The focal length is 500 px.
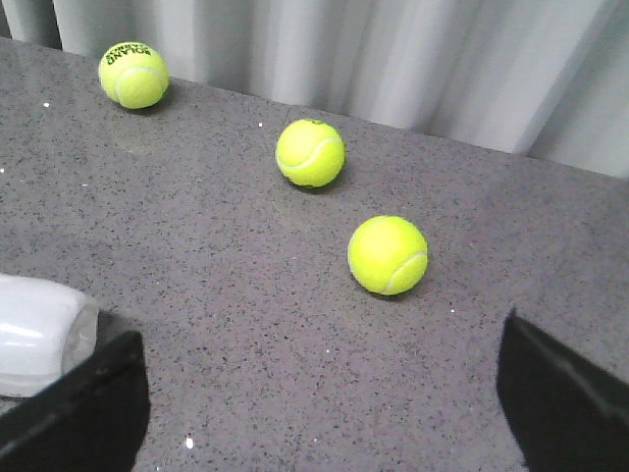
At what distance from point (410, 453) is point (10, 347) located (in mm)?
263

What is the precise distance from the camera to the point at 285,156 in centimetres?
47.8

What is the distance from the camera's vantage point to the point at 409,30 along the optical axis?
0.527m

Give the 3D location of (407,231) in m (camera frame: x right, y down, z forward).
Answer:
(0.075, -0.003, 0.405)

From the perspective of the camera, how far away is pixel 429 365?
1.313 ft

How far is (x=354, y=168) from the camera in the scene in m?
0.547

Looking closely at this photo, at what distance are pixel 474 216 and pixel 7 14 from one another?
0.578m

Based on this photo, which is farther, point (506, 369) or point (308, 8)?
point (308, 8)

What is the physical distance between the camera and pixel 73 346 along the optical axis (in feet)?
1.042

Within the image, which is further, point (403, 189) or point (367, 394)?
point (403, 189)

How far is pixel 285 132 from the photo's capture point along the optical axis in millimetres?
482

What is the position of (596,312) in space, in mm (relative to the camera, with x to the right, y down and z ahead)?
(258, 70, 466)

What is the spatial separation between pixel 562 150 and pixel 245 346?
48.0 centimetres

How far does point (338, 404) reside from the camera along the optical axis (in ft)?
1.205

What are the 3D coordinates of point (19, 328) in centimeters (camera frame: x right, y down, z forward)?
(-17.1, 5.4, 29.6)

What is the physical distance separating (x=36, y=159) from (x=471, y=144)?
1.564ft

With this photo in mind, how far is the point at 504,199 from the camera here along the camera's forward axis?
1.813 ft

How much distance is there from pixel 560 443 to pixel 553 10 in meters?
0.514

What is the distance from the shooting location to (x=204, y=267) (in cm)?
42.7

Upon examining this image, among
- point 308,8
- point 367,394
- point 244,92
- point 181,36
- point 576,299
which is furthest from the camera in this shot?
point 244,92

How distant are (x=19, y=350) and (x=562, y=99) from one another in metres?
0.593

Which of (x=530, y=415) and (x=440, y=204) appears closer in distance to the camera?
(x=530, y=415)

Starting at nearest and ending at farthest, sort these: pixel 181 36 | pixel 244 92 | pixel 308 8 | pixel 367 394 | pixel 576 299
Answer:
pixel 367 394 < pixel 576 299 < pixel 308 8 < pixel 181 36 < pixel 244 92
